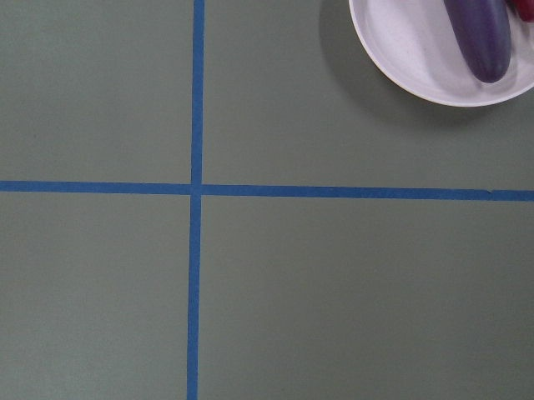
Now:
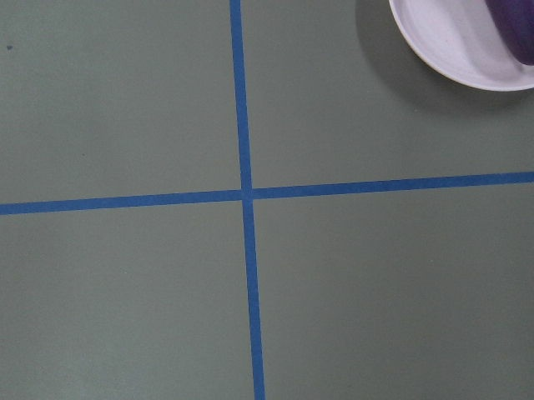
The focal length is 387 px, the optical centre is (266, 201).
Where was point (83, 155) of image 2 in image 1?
[33, 136]
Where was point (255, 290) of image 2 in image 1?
[196, 286]
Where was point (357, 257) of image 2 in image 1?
[301, 262]
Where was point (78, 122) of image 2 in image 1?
[32, 103]
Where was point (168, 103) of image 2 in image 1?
[124, 91]
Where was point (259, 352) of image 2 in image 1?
[196, 348]
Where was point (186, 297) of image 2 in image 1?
[126, 287]
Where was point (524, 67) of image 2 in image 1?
[483, 85]
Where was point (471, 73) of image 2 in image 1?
[428, 86]
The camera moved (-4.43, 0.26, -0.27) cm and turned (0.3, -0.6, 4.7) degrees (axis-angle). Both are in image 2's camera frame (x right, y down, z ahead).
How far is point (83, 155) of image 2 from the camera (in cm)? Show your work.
In image 1: (33, 136)
Lens distortion: small
Without the rotation = (33, 136) rotated by (-0.3, 0.6, -4.7) degrees = (34, 157)
Disparity in x = 34 - 83 = -49 px
Pixels from centre = 34 - 266 = -232 px
Depth = (focal length · move right - pixels from centre · move ahead) / disparity = (387 · (-4.43) - (-232) · (-0.27)) / (-49) = (-1714.41 - 62.64) / (-49) = -1777.05 / (-49) = 36.3 cm
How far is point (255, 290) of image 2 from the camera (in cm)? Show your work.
In image 1: (196, 286)
Lens distortion: small
Without the rotation = (196, 286) rotated by (-0.3, 0.6, -4.7) degrees = (207, 293)
Disparity in x = 207 - 255 = -48 px
Pixels from centre = 207 - 266 = -59 px
Depth = (focal length · move right - pixels from centre · move ahead) / disparity = (387 · (-4.43) - (-59) · (-0.27)) / (-48) = (-1714.41 - 15.93) / (-48) = -1730.34 / (-48) = 36.0 cm
